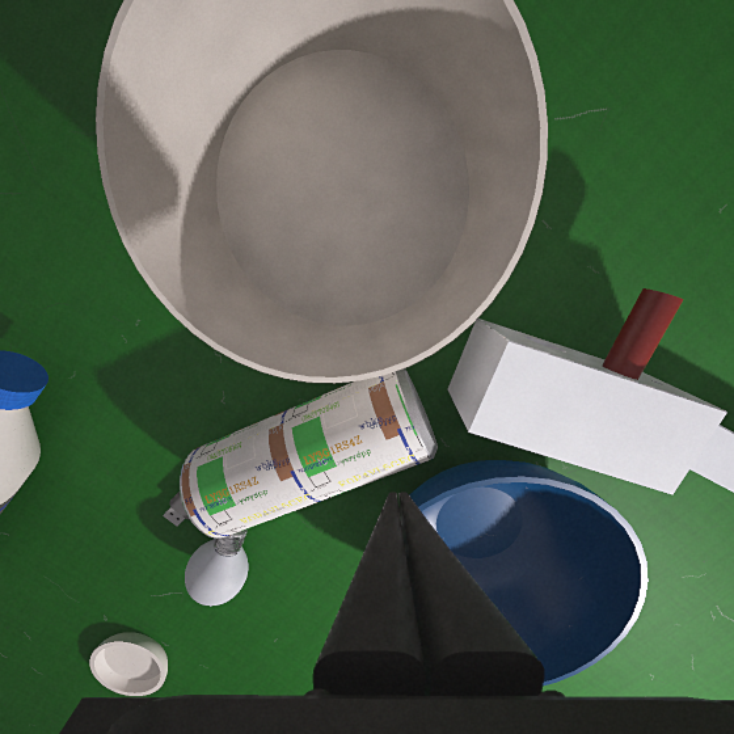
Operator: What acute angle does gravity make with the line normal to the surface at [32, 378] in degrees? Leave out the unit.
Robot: 90
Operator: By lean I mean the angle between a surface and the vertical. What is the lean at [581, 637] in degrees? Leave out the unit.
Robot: 12
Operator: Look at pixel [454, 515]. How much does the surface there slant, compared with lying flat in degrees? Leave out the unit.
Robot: 0
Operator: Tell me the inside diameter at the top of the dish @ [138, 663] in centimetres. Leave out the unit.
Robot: 5
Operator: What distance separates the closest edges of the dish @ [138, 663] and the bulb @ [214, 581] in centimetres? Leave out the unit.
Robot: 9
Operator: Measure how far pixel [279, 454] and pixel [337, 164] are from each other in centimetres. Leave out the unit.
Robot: 15
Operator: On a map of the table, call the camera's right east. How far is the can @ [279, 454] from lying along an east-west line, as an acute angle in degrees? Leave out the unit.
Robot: 24
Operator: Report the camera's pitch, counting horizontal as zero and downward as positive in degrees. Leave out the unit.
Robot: 73
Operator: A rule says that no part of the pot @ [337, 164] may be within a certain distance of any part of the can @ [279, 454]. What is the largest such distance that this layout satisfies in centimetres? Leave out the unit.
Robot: 2
